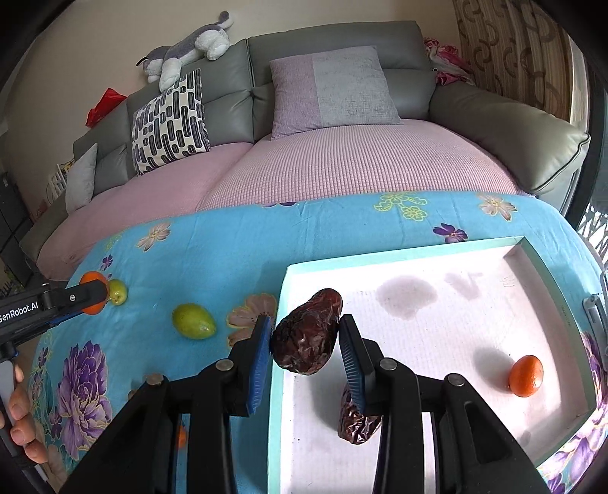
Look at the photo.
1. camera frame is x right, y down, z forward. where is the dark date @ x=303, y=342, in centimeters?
(0.0, 3.8, 10.5)
